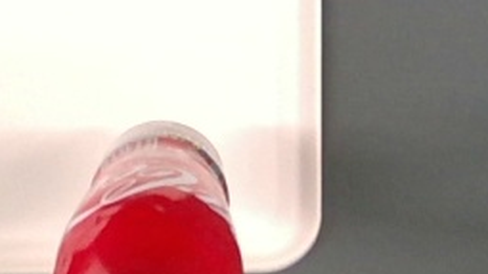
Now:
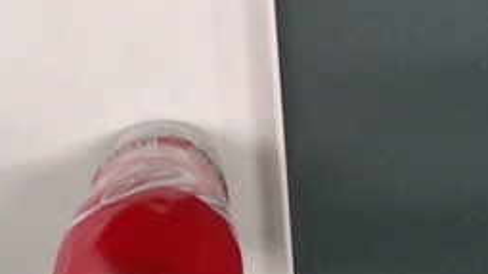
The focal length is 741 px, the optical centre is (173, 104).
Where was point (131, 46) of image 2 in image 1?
out of view
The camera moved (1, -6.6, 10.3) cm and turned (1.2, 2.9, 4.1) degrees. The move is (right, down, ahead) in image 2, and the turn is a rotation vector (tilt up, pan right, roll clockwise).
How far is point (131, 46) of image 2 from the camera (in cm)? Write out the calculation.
In image 1: out of view, so can't triangulate
Depth by eye ≈ 29.9 cm
